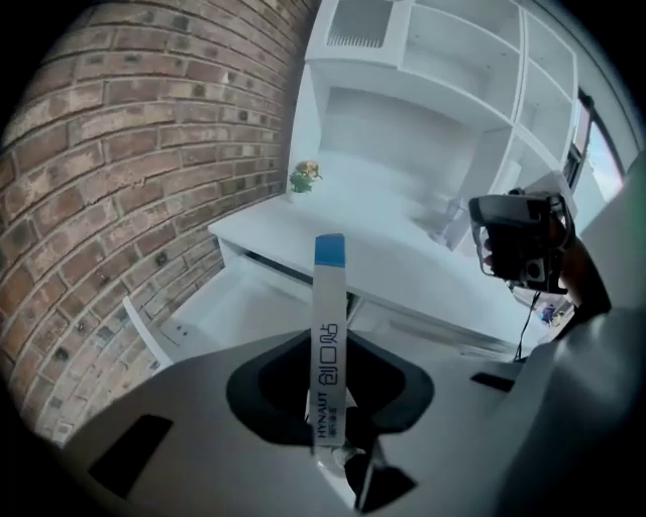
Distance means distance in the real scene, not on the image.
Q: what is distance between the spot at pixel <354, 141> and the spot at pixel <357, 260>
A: 26.4 in
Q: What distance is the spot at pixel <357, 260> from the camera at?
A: 12.7 in
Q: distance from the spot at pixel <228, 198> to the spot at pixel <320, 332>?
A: 22.4 in
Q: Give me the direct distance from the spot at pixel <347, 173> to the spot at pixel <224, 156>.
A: 23.1 in
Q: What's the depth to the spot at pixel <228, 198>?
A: 18.4 in
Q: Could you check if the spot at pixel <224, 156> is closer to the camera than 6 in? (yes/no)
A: no
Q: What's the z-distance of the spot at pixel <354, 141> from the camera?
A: 25.5 in
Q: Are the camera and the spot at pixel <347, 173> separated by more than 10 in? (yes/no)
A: yes
